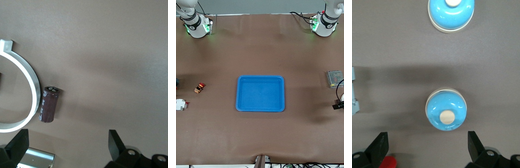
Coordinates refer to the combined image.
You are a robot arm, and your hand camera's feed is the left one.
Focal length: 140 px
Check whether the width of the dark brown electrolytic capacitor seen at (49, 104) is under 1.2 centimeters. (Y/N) N
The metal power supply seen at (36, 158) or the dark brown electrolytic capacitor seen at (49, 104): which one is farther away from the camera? The metal power supply
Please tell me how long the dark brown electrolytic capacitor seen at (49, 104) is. 6.7 centimeters
